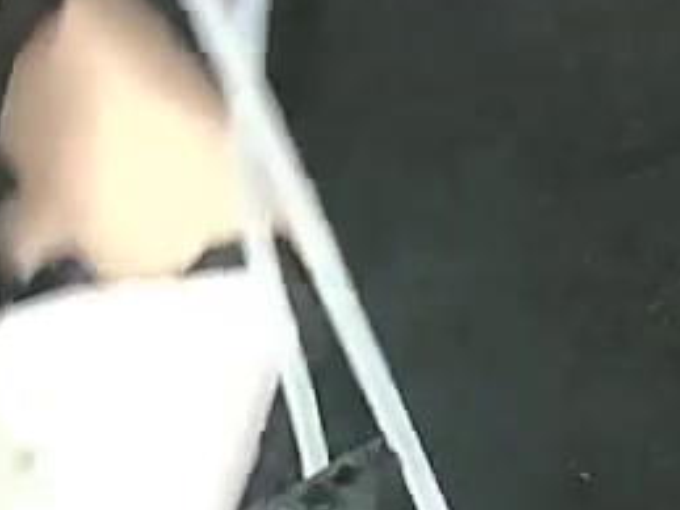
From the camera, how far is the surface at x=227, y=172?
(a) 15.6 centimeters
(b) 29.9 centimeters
(a)
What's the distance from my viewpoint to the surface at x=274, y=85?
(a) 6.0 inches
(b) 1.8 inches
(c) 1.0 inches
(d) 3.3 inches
(a)
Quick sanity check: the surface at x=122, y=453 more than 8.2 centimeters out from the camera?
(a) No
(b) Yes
(b)
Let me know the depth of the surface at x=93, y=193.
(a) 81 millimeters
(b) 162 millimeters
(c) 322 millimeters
(b)
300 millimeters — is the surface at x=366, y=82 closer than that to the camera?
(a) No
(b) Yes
(b)
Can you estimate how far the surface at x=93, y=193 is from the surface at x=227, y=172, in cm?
1.9 centimeters
